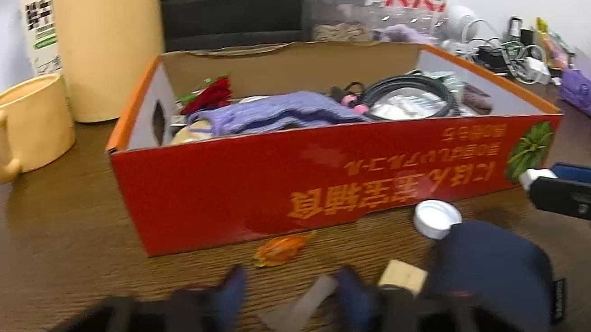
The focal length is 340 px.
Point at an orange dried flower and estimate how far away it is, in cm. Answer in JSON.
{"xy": [280, 249], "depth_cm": 18.0}
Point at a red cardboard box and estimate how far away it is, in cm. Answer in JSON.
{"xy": [341, 184], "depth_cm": 18.6}
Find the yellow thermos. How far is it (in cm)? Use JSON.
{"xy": [109, 13], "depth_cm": 29.0}
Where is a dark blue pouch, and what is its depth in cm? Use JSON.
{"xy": [494, 274], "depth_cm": 13.5}
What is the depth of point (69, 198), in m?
0.23
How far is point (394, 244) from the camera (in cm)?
19.7
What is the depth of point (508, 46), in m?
0.63
